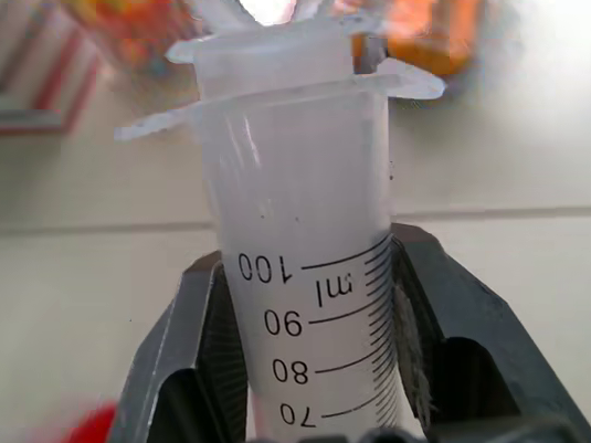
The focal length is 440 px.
Operator: Give the 3D distance separating the spot at <328, 352> and the spot at <392, 386>. (in inches)
Robot: approx 0.8 in
Operator: What's the depth to the spot at <316, 329> in inches?
Robot: Somewhere near 2.8 in.
Operator: From this vantage point, how far off is the spot at <306, 312> in inches?
Robot: The spot at <306, 312> sits about 2.8 in away.
Operator: Compute the depth of the spot at <212, 164> in camera coordinates. (in inches)
Robot: The camera is 2.8 in from the spot at <212, 164>.
Operator: How far off is the spot at <465, 272> from the spot at <218, 50> in inches?
Robot: About 2.0 in.
Operator: Depth reading at the spot at <392, 386> in inches?
Robot: Depth: 3.4 in.
Operator: Quick one: depth of the spot at <465, 272> in inches?
Robot: It's about 2.8 in away.
Operator: Let me know whether the spot at <328, 352> is farther from the camera than 2 in. Answer yes or no.
Robot: Yes.
